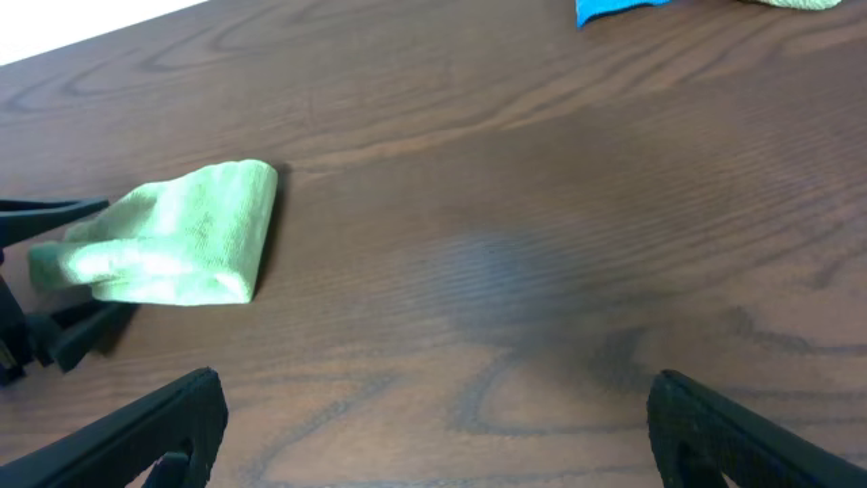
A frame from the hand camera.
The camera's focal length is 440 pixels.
**Question:** What's the forward offset of the cloth at (x=167, y=250) from the fingertips along the tool axis?
**Answer:** roughly 21.0 cm

**Question:** In this picture, the cloth at (x=167, y=250) is left of the gripper or right?
**Answer:** left

